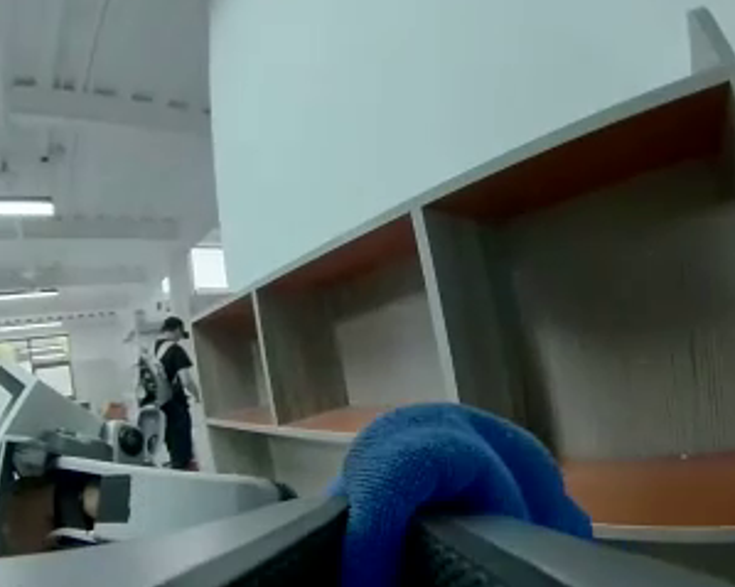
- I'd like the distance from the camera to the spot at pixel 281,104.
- 0.712 metres
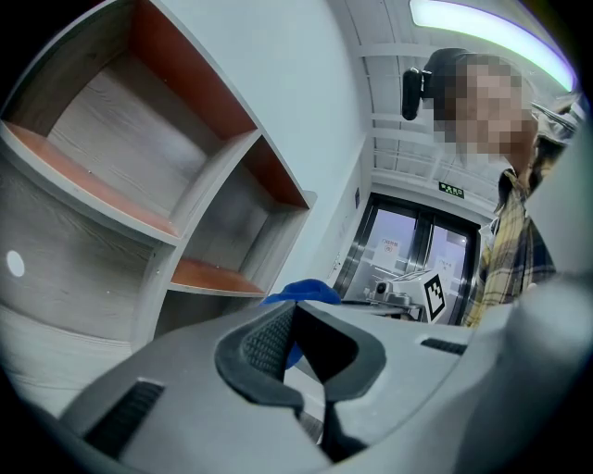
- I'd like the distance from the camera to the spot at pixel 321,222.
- 0.839 metres
